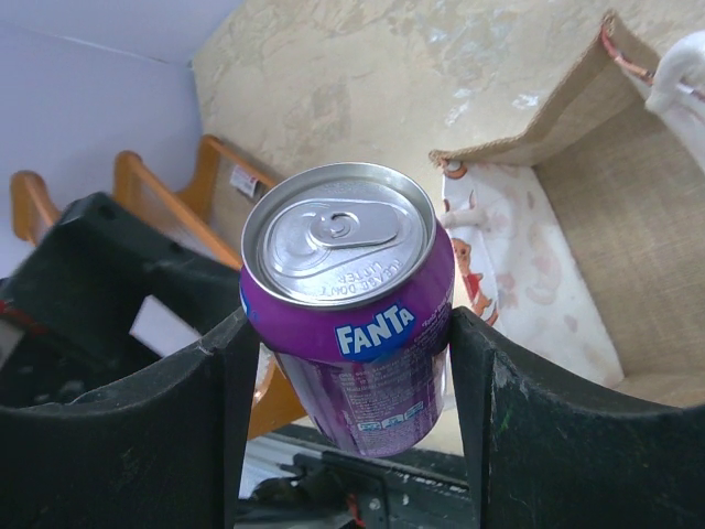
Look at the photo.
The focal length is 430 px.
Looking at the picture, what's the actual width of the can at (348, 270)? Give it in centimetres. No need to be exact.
Approximately 6 centimetres.
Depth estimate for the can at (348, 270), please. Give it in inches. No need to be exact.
Approximately 4 inches.
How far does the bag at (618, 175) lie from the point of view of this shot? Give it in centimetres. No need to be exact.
Approximately 35 centimetres.
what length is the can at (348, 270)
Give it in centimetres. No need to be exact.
Approximately 10 centimetres.
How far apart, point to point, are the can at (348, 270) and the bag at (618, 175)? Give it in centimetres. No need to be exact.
Approximately 33 centimetres.
